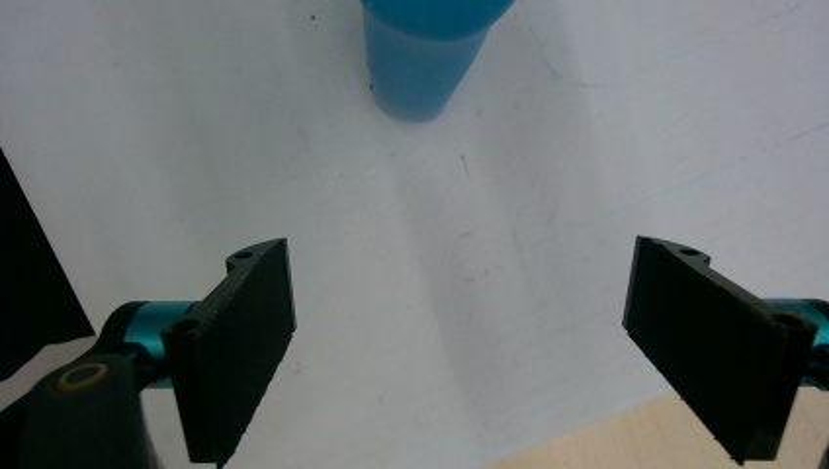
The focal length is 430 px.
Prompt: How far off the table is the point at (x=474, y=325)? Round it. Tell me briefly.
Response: The point at (x=474, y=325) is 0 cm above the table.

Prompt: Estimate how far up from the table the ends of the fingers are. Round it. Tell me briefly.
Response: To bring its tips level with the table, the hand must descend 13 cm.

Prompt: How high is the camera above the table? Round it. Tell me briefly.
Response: The camera is 25 cm above the table.

